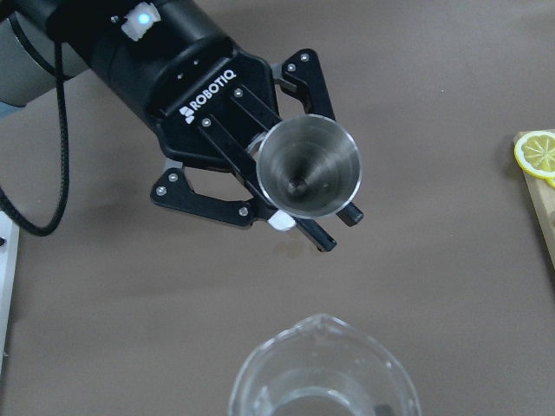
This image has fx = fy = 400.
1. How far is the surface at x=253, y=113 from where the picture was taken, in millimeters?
230
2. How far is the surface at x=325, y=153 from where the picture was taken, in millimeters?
200
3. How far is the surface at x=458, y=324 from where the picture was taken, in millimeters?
394
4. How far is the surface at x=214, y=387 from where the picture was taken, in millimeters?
389
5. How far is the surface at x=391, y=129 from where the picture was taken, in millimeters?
486
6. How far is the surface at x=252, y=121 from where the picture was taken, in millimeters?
231
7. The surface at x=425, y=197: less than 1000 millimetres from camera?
Yes.
